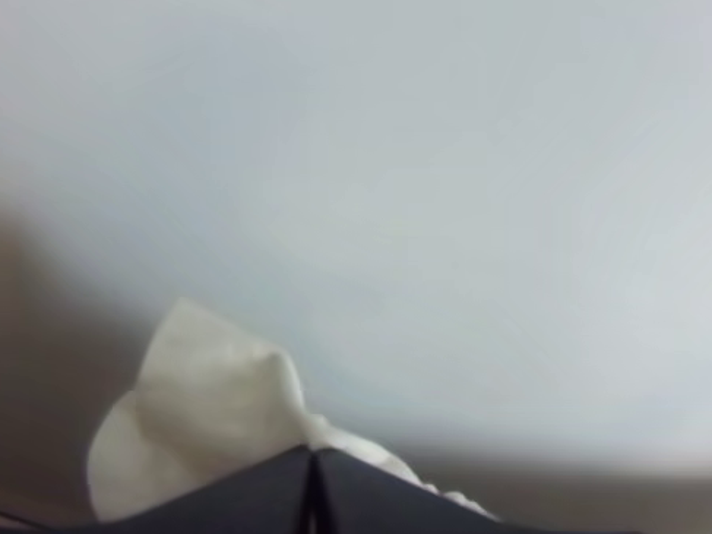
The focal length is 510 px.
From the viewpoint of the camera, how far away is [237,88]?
0.180 m

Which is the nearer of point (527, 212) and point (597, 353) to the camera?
point (527, 212)

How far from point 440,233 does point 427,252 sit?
0.012 meters

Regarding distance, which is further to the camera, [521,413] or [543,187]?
[521,413]

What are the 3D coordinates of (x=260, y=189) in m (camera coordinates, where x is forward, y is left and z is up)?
(0.207, 0.039, 0.033)

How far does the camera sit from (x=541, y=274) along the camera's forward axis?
0.774 ft

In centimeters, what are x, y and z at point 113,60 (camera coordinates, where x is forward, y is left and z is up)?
(16.9, 9.1, 8.3)

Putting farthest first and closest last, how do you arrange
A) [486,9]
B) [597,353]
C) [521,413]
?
[521,413] → [597,353] → [486,9]

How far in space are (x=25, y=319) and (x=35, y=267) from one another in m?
0.043

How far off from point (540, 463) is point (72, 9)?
39.6 centimetres

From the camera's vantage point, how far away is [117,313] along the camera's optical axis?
0.802 ft

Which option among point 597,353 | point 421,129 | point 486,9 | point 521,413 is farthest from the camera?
point 521,413

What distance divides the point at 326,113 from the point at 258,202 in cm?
5.0

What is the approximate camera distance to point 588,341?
0.870ft

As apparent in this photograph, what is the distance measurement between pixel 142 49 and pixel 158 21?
13mm

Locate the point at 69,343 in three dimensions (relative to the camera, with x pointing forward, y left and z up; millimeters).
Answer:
(255, 165, -41)

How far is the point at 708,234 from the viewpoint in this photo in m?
0.219

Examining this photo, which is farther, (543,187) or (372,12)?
(543,187)

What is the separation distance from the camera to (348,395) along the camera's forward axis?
285 mm

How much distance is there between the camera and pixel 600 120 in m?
0.187

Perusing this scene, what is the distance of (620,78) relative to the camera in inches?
6.90

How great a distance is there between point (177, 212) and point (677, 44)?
0.228 meters

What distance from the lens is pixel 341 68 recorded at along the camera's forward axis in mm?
177
